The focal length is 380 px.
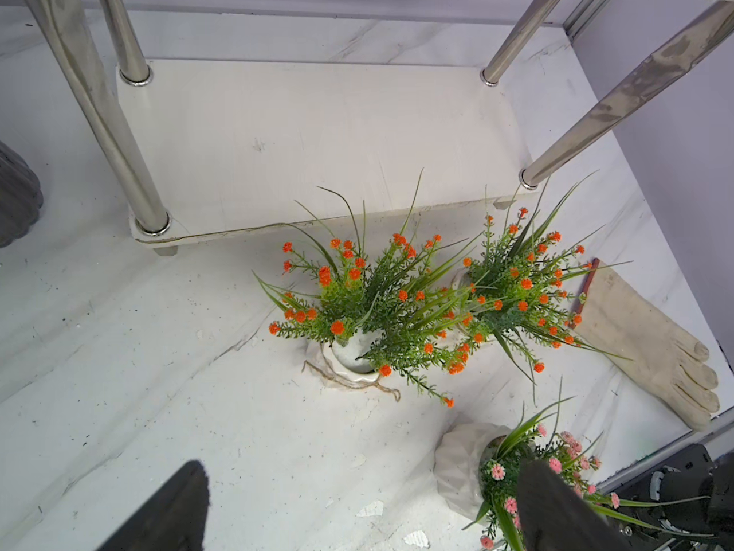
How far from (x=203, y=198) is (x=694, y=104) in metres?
0.79

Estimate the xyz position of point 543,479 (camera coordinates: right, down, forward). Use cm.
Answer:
(4.1, 4.4, 8.9)

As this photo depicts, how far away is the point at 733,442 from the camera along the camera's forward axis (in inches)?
22.64

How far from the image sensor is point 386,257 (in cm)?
34.0

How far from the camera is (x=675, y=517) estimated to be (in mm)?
467

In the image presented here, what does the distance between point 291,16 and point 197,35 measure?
153mm

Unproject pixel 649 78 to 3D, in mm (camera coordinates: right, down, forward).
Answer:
(268, -176, 358)

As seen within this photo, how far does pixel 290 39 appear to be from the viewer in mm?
562

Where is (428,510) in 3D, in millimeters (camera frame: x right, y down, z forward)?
(67, 237, 424)

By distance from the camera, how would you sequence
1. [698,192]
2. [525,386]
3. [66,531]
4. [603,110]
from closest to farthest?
[66,531], [603,110], [525,386], [698,192]

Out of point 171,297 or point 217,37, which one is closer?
point 171,297

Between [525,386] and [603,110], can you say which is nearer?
[603,110]

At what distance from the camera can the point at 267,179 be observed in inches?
16.23

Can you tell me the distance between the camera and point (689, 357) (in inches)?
22.95

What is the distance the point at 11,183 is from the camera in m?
0.35

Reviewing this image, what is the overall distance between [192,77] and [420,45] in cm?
39.0

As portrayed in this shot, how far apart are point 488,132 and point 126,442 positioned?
1.770 feet

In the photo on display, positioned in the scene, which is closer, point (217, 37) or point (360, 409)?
point (360, 409)

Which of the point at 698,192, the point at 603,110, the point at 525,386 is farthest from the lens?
the point at 698,192

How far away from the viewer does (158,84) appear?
407 millimetres

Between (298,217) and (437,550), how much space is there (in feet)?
1.18

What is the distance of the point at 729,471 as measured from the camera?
421 millimetres

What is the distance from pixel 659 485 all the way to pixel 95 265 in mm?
707
